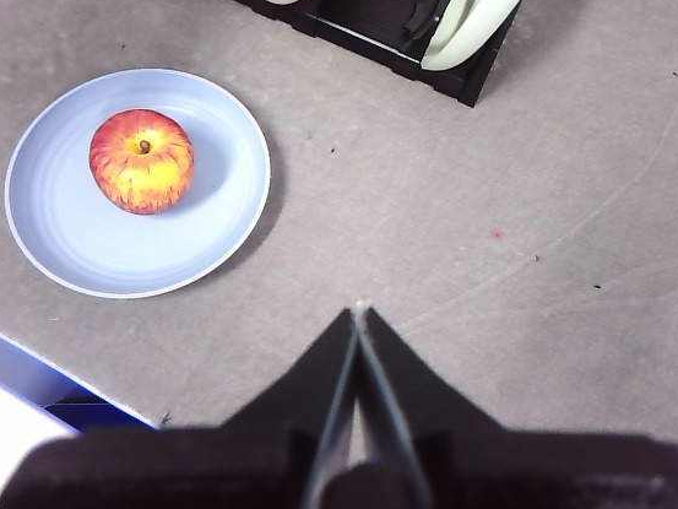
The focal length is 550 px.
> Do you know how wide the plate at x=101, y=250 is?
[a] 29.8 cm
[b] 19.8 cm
b
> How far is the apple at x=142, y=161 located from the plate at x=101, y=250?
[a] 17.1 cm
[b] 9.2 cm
b
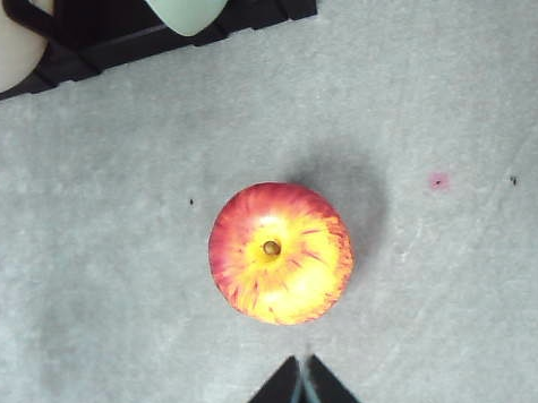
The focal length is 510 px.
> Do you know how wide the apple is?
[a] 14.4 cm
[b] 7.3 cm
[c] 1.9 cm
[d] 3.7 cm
b
